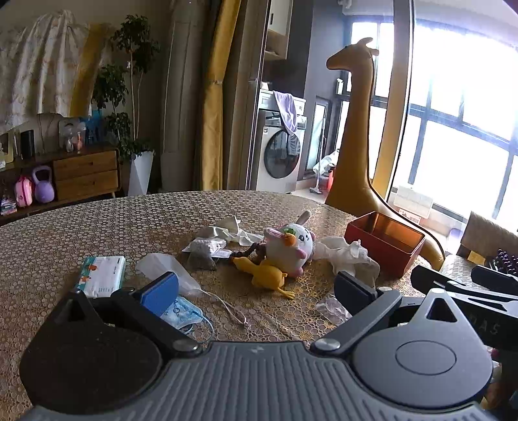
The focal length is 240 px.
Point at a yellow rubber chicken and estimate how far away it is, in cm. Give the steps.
Pixel: (268, 277)
Endpoints: (256, 286), (272, 265)
Size in pixels = sqrt((272 - 256)^2 + (286 - 265)^2) = 26 px
True size ≈ 4.6 cm
Depth = focal length * true size / size in pixels = 240 * 4.6 / 26 = 42.5 cm
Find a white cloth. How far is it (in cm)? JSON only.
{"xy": [227, 228], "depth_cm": 54.2}
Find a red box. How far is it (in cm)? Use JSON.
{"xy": [400, 255], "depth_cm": 44.7}
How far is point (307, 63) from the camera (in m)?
2.03
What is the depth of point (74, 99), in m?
1.24
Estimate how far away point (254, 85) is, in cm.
156.7
